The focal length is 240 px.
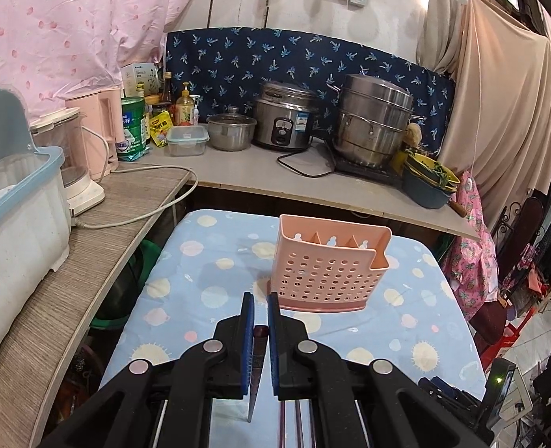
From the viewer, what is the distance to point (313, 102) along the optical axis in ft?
2.785

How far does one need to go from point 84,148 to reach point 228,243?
1.392 ft

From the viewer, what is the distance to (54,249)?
25.2cm

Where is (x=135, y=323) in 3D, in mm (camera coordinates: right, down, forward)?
(-219, 155, 312)

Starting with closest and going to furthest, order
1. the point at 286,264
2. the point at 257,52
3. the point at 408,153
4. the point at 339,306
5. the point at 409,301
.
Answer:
1. the point at 286,264
2. the point at 339,306
3. the point at 409,301
4. the point at 408,153
5. the point at 257,52

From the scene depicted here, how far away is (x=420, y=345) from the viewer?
13.61 inches

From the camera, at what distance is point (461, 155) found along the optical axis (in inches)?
36.79

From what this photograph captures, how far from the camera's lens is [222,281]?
41.7 cm

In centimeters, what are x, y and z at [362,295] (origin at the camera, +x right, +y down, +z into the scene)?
(15.2, 12.2, 38.8)

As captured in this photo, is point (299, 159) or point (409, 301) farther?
point (299, 159)

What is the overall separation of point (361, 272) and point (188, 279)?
0.294 metres

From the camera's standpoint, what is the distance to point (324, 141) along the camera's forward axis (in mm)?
1155

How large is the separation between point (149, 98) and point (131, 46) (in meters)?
0.263

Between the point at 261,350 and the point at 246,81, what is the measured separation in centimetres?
115.9

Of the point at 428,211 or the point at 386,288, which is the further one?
the point at 428,211

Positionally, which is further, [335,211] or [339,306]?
[335,211]

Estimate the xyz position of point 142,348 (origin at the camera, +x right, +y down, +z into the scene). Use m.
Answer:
(-0.193, 0.181, 0.282)

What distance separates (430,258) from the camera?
57.5 centimetres

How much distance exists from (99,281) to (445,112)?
142.8 cm

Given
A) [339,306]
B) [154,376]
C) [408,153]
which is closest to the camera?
[154,376]

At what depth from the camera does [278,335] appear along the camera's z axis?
0.269 feet

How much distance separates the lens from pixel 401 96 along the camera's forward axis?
0.657 meters

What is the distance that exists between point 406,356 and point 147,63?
1.359m
